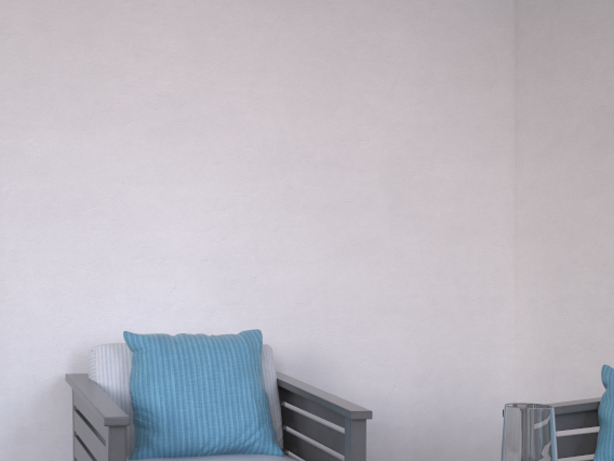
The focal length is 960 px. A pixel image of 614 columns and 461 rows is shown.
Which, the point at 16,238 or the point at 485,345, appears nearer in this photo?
the point at 16,238

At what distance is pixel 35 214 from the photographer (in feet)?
10.9

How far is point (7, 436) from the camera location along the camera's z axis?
323 cm

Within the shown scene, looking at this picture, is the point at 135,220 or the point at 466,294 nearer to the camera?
the point at 135,220

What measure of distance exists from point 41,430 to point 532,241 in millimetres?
2176

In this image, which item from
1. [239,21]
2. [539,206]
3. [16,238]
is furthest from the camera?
[539,206]

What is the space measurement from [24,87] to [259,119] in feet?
3.00

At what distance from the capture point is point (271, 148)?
3.76 m

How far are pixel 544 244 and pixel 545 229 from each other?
59mm

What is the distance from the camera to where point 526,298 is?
418 centimetres

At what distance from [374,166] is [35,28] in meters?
1.45

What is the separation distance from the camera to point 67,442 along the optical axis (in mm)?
3325

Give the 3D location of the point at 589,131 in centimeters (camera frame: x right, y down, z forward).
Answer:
(111, -39, 390)

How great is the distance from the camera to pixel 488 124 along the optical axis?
4.24m

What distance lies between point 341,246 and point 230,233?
48 centimetres

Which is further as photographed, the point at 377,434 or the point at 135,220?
the point at 377,434

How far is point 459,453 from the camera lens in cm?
407

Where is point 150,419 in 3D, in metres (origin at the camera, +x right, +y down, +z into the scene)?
(-0.49, 0.60, 3.00)

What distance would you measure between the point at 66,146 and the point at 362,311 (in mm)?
1353

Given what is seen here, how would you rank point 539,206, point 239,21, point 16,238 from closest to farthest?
1. point 16,238
2. point 239,21
3. point 539,206

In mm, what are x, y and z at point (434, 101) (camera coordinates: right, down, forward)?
(532, -543, 4118)

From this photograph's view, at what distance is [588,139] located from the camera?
3.90m

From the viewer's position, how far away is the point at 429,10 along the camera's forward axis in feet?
13.6
